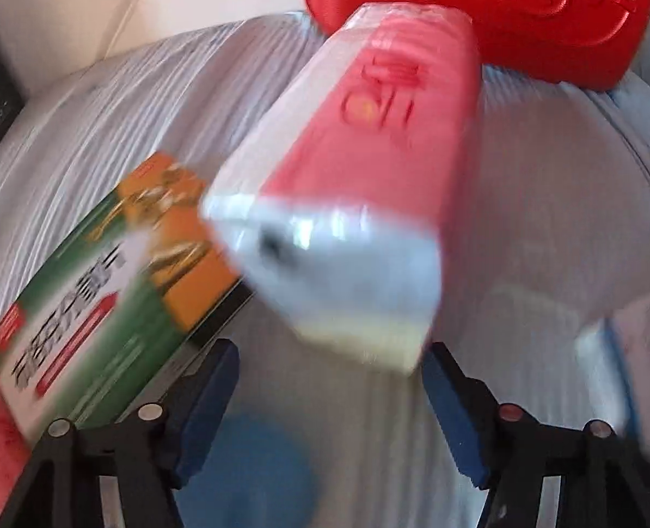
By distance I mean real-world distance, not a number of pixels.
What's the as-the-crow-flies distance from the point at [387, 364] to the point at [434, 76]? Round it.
approx 4 in
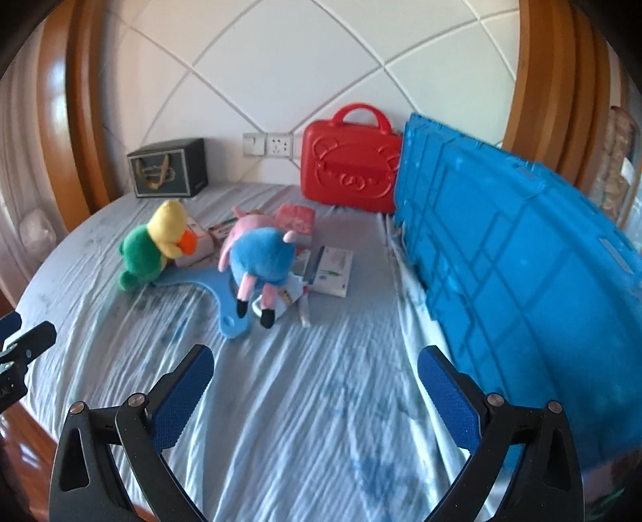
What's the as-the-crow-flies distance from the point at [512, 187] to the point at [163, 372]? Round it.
approx 19 in
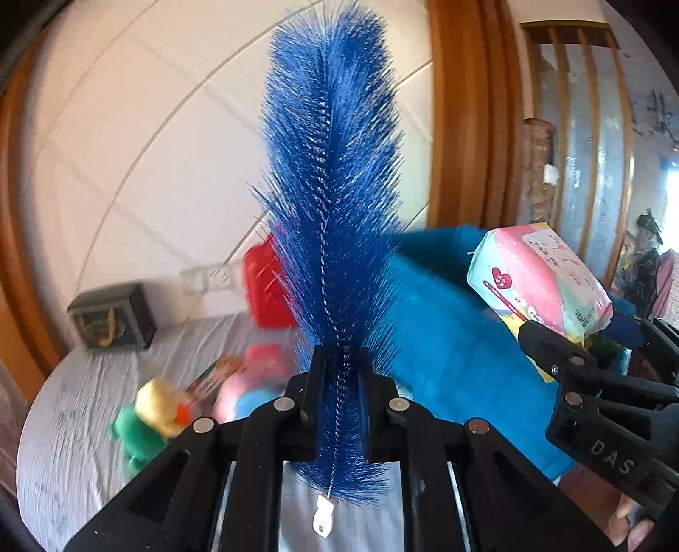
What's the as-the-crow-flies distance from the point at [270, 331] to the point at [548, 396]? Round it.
approx 27 in
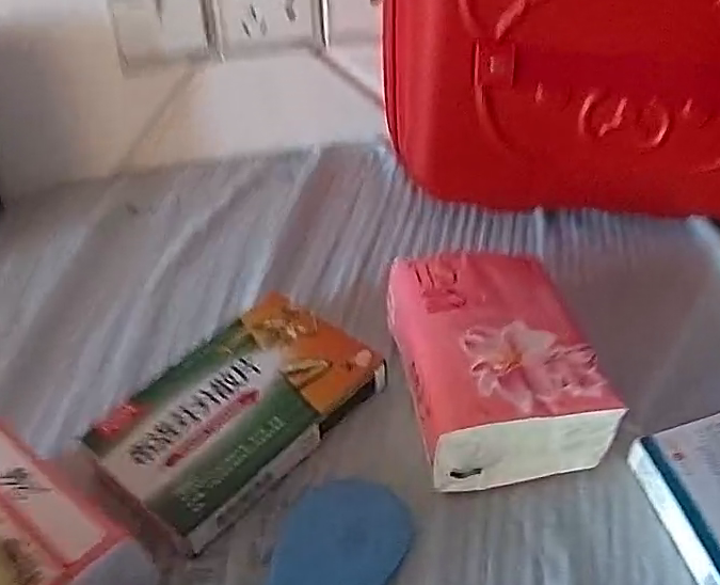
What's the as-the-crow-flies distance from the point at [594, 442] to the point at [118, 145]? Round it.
approx 18 in
